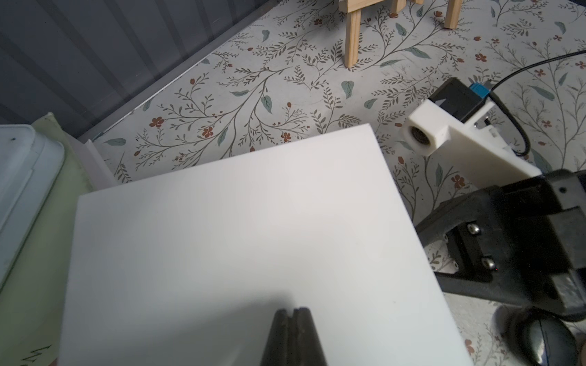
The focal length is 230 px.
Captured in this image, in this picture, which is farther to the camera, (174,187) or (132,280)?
(174,187)

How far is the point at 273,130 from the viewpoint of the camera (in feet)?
1.02

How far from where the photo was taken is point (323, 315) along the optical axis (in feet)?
0.32

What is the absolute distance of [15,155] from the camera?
16.0cm

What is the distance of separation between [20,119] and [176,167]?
0.19 metres

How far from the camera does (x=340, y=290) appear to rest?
0.335ft

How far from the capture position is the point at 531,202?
13.2 cm

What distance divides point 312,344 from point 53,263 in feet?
0.64

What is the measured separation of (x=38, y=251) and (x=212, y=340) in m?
0.16

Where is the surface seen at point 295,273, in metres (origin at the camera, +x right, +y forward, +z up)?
(0.001, 0.106, -0.039)

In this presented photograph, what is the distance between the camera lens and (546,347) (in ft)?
0.63

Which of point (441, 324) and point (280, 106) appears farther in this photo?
point (280, 106)

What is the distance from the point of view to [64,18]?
26.1 centimetres

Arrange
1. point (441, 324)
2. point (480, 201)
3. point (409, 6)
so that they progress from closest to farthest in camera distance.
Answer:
point (441, 324) → point (480, 201) → point (409, 6)

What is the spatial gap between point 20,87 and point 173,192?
304mm

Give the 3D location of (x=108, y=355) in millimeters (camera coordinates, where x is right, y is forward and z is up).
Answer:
(-78, 96, -69)

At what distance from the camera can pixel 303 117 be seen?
0.32m

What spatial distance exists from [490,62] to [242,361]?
1.522 feet

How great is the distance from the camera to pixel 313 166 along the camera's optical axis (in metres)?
0.13

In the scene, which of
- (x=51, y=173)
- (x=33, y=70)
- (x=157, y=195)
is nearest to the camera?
(x=157, y=195)

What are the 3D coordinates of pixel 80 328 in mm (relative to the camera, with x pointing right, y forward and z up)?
(-94, 100, -60)

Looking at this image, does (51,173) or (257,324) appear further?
(51,173)

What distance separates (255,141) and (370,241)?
225 mm
